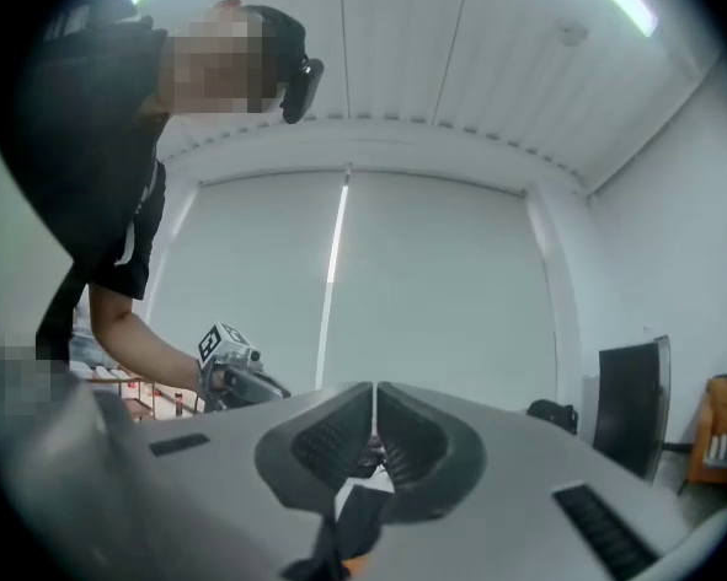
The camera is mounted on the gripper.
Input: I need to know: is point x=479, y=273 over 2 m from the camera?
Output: No
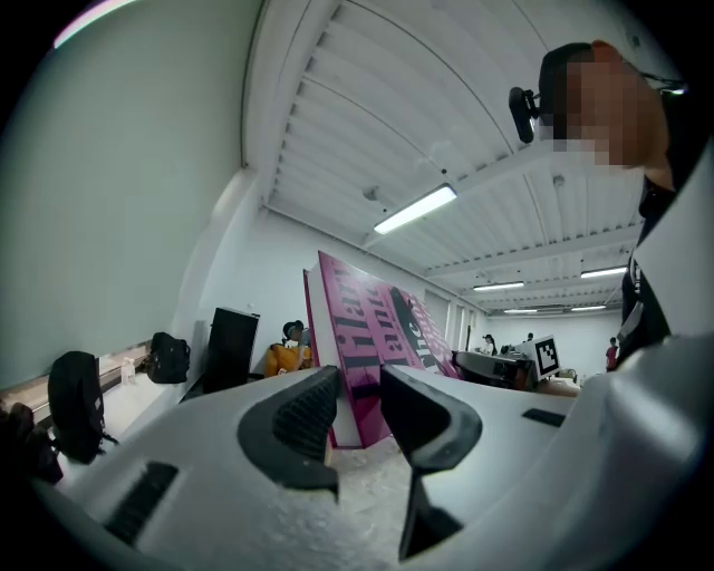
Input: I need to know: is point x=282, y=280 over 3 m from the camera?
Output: No
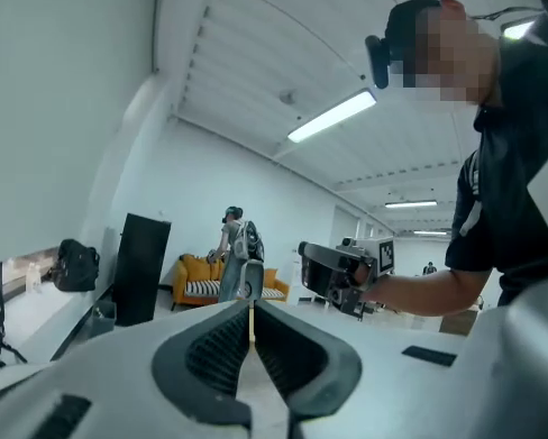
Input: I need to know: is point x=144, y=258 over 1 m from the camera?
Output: Yes
